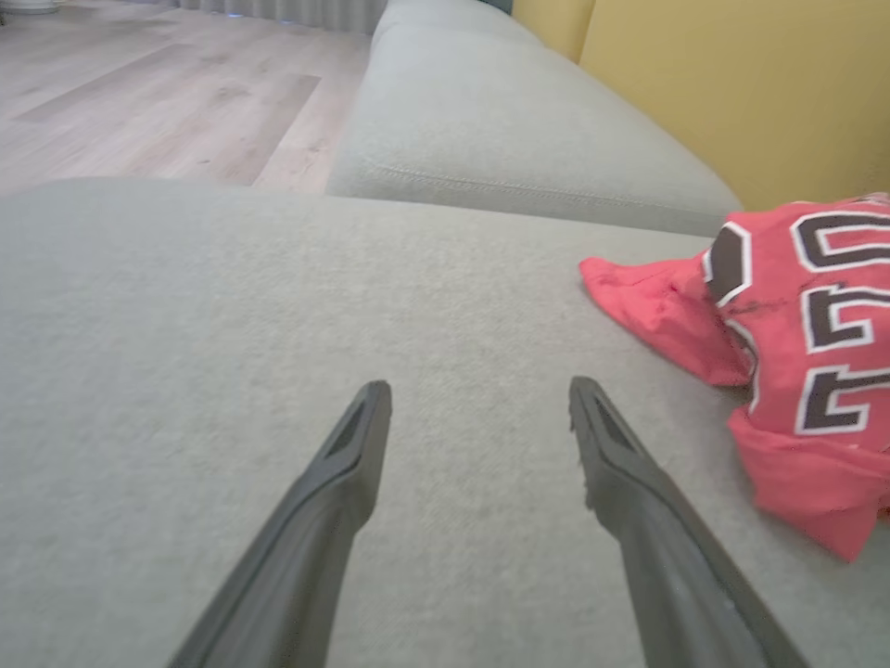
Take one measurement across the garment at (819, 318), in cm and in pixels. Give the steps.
Physical size ≈ 12.8 cm
Edges: (793, 202), (869, 532)
Size in the image = √((869 − 793)² + (532 − 202)²) = 339 px
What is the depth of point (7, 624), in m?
0.12
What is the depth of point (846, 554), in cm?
16.2
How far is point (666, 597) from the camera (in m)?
0.06
